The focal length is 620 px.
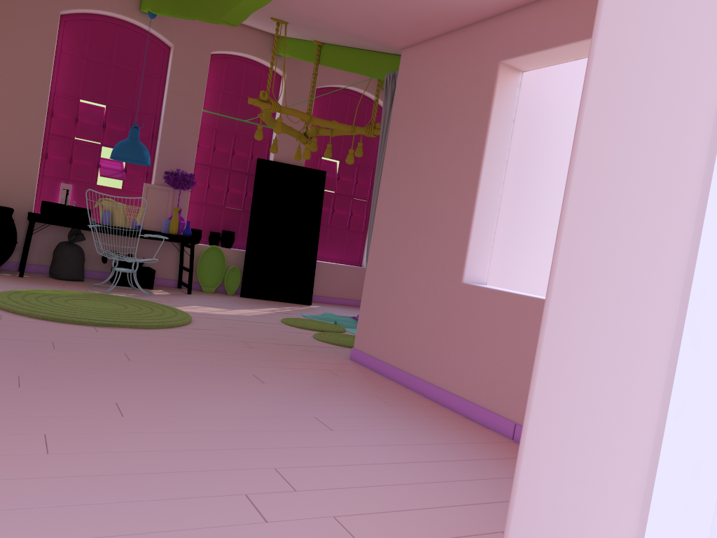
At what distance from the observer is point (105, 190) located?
903 centimetres

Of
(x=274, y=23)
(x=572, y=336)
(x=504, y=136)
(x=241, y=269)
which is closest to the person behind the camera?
(x=572, y=336)

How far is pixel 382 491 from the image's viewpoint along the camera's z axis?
2.79m

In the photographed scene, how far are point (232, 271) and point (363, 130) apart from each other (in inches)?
141

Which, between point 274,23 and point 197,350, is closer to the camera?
point 197,350

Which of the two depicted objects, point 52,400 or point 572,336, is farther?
point 52,400

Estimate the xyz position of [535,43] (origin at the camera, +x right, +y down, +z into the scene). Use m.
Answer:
(1.21, -1.59, 4.24)

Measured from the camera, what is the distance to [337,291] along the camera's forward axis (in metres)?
10.8

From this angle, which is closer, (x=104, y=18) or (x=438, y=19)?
(x=438, y=19)

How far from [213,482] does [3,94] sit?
7.53 metres

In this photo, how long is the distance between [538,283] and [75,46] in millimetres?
7216

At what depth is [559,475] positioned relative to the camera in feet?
3.07

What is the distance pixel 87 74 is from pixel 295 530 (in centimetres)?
828

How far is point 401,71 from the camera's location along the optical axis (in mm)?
5715

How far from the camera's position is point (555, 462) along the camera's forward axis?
0.94 metres

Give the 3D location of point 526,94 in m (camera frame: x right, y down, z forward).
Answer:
(1.30, -1.40, 4.81)

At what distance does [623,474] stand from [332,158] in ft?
33.4

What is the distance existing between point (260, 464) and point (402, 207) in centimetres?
307

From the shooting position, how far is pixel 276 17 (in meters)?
6.38

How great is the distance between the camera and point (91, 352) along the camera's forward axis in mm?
4482

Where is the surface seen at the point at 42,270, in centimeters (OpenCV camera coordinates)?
(-435, -8, 854)

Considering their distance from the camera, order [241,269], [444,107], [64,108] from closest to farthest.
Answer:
[444,107] → [64,108] → [241,269]

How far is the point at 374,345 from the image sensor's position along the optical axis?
557cm
